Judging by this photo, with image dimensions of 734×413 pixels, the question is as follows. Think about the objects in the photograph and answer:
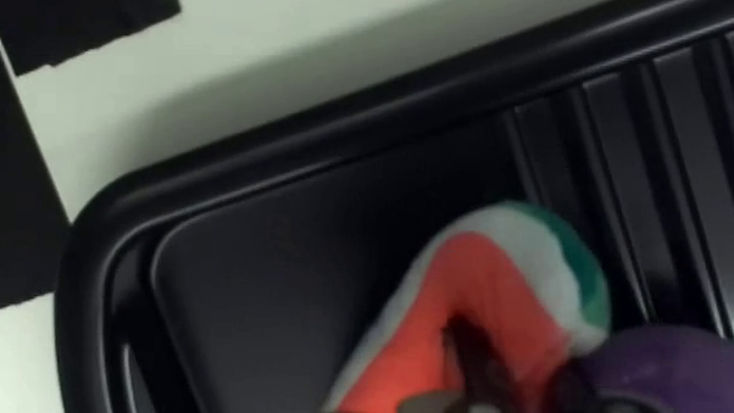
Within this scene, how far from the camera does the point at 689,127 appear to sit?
229 mm

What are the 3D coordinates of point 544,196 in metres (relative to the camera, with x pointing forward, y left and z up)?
(0.235, -0.046, 0.002)

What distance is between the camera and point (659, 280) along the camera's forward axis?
0.236 meters

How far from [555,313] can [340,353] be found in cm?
8.5

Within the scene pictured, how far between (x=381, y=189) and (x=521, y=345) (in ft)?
0.309

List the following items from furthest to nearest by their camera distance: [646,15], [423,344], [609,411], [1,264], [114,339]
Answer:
[1,264] → [114,339] → [646,15] → [423,344] → [609,411]

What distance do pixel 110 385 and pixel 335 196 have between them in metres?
0.077

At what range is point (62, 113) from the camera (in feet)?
0.808

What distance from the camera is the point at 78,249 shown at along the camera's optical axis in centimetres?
22.0

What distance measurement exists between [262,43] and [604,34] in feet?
0.287

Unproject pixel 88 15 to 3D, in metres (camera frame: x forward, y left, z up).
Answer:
(0.242, 0.075, 0.051)

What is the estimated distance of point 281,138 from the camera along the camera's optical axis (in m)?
0.215

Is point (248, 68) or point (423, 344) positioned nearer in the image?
point (423, 344)

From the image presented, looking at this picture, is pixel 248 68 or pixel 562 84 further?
pixel 248 68

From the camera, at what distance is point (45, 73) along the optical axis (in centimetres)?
24.5

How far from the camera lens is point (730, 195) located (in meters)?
0.230

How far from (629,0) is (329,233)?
3.72 inches

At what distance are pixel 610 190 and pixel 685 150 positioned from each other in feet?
0.068

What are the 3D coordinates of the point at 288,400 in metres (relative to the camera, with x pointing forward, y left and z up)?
(0.251, 0.022, -0.055)

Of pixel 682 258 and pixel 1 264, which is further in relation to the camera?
pixel 1 264

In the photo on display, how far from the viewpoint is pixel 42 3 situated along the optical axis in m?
0.242

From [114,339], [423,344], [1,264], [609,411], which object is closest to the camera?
[609,411]

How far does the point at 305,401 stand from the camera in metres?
0.251
